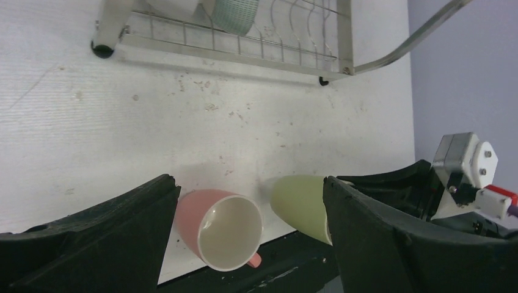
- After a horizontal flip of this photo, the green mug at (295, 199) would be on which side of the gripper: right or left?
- Left.
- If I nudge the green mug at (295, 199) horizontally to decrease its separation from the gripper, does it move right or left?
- Left.
